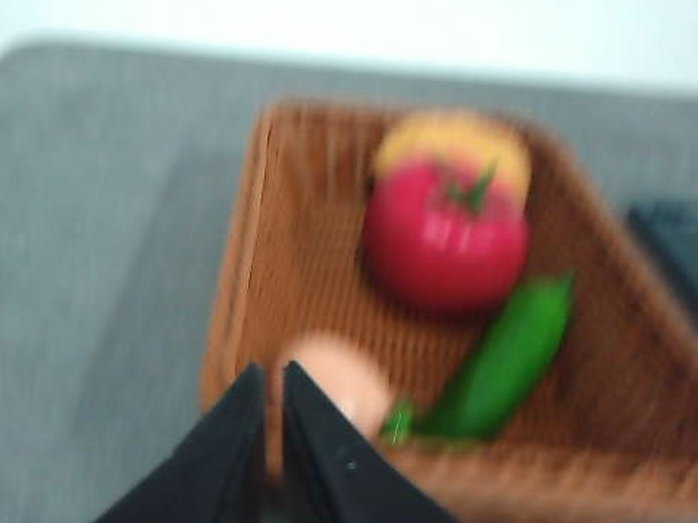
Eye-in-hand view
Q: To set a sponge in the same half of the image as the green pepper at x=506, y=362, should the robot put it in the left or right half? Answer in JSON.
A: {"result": "right"}
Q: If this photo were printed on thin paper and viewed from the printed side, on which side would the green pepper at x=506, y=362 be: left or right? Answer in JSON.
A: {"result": "right"}
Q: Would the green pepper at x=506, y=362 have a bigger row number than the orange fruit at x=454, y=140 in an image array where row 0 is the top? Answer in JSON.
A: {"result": "yes"}
